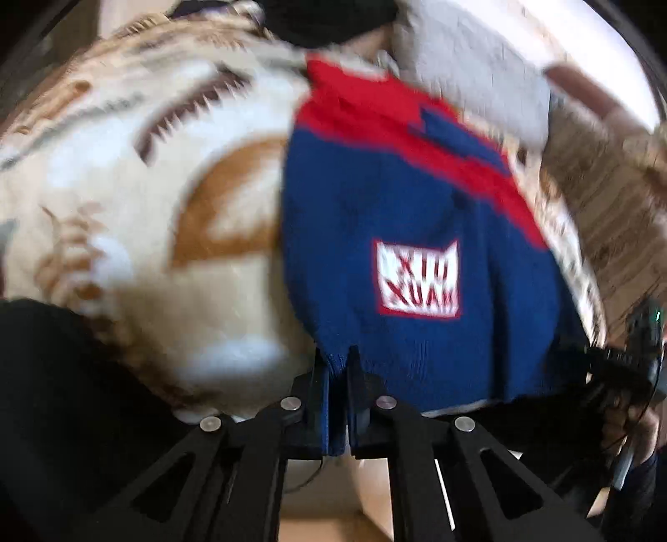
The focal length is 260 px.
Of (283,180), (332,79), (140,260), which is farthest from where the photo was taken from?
(332,79)

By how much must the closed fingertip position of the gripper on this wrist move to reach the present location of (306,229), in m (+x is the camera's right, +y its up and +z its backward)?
(-0.015, 0.068, -0.016)

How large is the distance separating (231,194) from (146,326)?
0.093m

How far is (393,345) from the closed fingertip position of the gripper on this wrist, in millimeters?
35

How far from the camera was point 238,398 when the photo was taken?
119mm

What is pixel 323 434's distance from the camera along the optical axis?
0.232 feet

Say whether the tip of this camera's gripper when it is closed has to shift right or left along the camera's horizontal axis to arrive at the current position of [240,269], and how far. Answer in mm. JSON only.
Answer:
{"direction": "left", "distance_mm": 48}

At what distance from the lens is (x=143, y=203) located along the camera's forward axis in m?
0.120

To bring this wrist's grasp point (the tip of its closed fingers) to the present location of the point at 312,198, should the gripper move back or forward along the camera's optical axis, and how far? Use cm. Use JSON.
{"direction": "forward", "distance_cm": 3.0}

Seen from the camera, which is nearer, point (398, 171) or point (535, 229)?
point (398, 171)

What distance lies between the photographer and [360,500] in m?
0.433

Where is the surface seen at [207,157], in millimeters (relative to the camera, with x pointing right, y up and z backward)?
(-89, 93, -151)

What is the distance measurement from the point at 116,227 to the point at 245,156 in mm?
103

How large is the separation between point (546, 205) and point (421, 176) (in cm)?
47.2

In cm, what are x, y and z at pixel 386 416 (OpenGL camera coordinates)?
(1.6, -4.0, -7.1)

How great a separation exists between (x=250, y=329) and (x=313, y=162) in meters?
0.131

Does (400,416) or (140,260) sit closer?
(400,416)

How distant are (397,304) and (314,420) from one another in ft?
0.298

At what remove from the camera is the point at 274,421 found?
0.069 m

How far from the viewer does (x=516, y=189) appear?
317 millimetres

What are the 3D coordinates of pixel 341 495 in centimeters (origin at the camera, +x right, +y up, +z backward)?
(1.8, -45.6, -42.8)

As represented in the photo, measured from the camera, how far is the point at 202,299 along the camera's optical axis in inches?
4.62

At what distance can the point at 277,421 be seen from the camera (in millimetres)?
69

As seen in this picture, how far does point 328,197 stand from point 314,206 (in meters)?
0.014

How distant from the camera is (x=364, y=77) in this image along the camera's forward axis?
287mm

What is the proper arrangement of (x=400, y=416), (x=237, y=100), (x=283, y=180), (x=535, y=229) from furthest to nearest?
(x=535, y=229) > (x=237, y=100) > (x=283, y=180) > (x=400, y=416)

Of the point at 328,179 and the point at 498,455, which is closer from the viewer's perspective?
the point at 498,455
